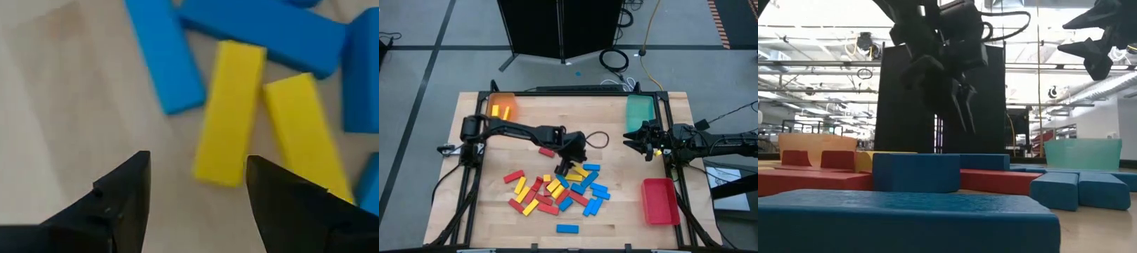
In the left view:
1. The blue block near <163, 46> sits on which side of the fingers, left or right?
left
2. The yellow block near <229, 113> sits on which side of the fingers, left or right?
right
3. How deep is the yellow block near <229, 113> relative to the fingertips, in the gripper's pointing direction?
roughly 0.048 metres
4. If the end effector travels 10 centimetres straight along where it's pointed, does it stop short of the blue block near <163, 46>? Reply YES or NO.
NO
